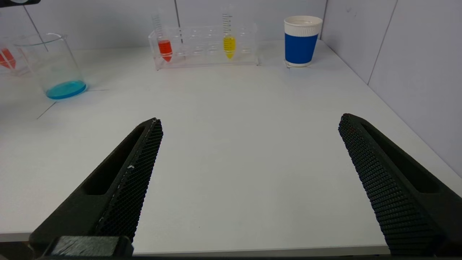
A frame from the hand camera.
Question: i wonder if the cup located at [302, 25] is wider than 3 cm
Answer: yes

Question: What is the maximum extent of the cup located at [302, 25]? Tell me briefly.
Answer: 10.9 cm.

